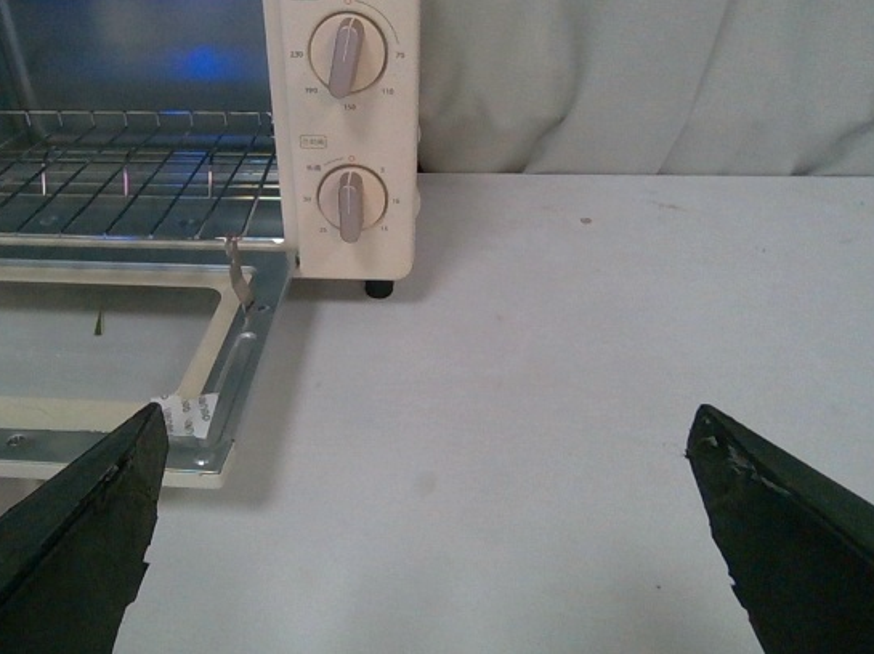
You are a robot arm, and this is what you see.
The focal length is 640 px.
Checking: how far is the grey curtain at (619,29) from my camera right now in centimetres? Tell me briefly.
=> The grey curtain at (619,29) appears at a camera distance of 47.1 centimetres.
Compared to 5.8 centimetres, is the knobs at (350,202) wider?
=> no
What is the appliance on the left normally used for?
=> It is normally used for toasting or baking food.
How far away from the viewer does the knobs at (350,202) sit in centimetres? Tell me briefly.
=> Relative to the camera, the knobs at (350,202) sits at a depth of 31.5 centimetres.
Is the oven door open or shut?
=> The oven door is open, folded down.
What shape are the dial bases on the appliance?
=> Round
